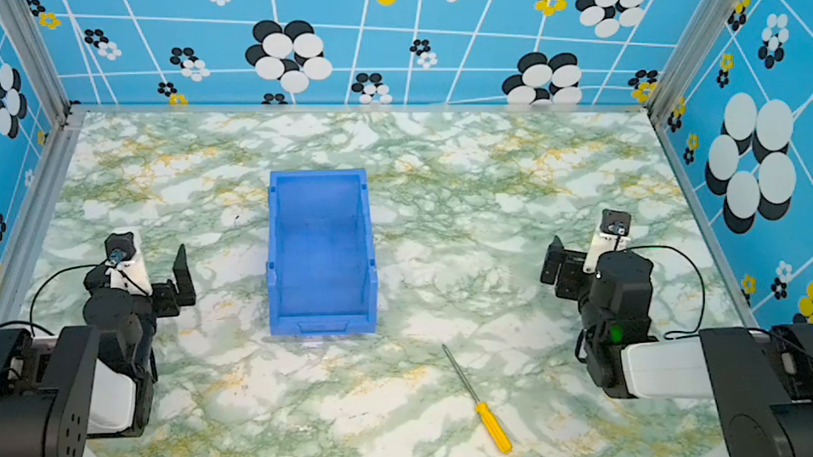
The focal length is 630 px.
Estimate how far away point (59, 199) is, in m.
1.102
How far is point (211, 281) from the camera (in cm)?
99.6
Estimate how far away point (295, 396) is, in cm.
87.8
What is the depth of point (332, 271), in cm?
99.8
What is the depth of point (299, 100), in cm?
126.7
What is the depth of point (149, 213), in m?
1.079
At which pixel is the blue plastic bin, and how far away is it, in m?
(320, 247), 1.027 m
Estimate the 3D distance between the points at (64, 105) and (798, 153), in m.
1.257
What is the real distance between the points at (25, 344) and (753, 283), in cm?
104.9
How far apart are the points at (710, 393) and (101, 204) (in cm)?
91.2
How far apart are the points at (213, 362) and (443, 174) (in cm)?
51.1
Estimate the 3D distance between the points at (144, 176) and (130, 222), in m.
0.101
